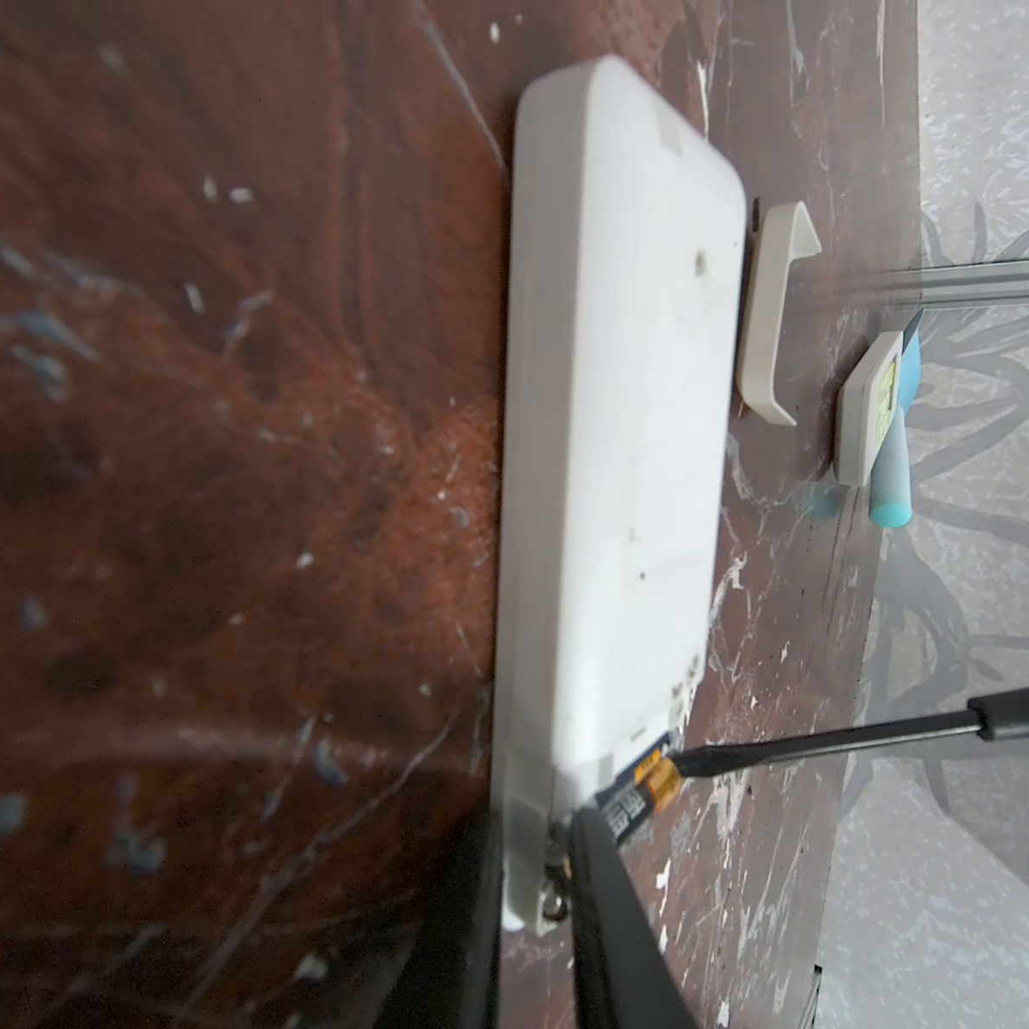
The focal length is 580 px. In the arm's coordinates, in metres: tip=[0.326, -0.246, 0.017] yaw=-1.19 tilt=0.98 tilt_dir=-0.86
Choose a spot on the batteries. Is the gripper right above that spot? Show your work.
Batteries: pixel (643, 794)
Spot straight below the gripper: (530, 846)
Error right in the image ≈ 0.024 m
Error up in the image ≈ -0.002 m
Image right, in the arm's axes = (cos(yaw), sin(yaw)) = (cos(-1.19), sin(-1.19)) = (0.372, -0.928)
Image up, in the arm's axes = (-sin(yaw), cos(yaw)) = (0.928, 0.372)
Move = error right × image right + error up × image up = 0.024 × (0.372, -0.928) + (-0.002) × (0.928, 0.372) = (0.007, -0.023) m
New position = tip + move = (0.326, -0.246) + (0.007, -0.023) = (0.333, -0.269) m
Distance to move = √(0.007² + (-0.023)²) = 0.024 m
Lined up (within 0.02 m)? 0.024 ≥ 0.02, so no
